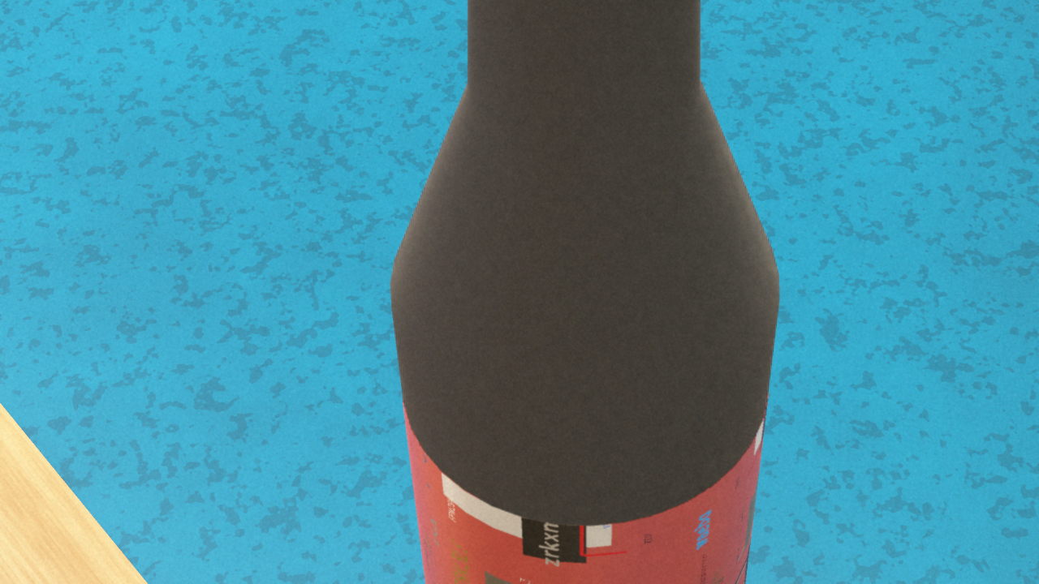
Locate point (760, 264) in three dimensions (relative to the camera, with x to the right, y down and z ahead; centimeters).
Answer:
(3.6, -0.4, 25.8)

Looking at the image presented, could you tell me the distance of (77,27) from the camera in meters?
0.533

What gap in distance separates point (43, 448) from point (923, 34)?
10.95 inches

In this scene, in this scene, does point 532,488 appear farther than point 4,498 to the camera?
No

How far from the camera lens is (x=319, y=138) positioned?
1.628ft

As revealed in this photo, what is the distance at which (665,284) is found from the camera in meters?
0.241

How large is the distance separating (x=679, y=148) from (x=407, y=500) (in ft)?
0.641

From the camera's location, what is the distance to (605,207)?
23.3 centimetres

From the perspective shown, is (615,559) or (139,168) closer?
(615,559)

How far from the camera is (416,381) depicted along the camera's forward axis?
264 mm

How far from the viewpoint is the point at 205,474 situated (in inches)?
16.45

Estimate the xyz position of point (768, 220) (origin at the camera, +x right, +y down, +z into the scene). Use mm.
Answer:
(67, -19, 469)

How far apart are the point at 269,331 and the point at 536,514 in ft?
0.638

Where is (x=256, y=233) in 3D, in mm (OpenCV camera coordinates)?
(-71, -16, 472)

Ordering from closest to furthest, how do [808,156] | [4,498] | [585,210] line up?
[585,210], [4,498], [808,156]

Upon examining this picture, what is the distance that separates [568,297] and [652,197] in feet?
0.059

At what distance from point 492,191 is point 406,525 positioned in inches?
7.23

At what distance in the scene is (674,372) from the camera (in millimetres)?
248

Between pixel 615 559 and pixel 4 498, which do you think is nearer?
pixel 615 559

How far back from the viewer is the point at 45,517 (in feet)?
1.344

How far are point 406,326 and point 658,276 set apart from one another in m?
0.042

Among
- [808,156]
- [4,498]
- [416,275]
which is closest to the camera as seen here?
[416,275]

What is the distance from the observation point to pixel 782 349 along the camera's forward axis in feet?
1.440
